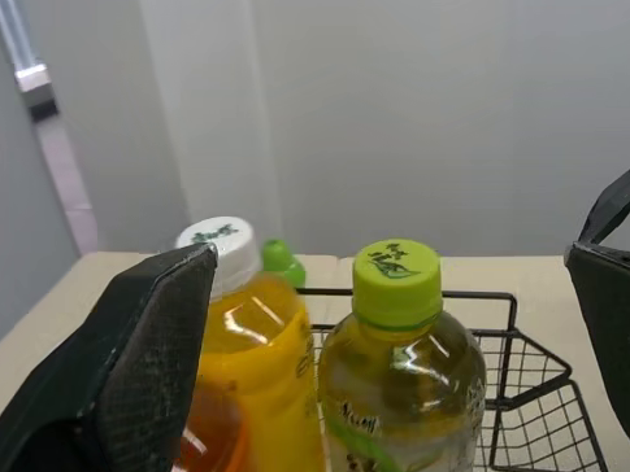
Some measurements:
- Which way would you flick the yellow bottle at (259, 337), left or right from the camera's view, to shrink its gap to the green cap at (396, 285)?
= right
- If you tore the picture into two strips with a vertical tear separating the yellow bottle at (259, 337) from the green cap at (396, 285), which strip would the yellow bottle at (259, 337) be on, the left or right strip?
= left
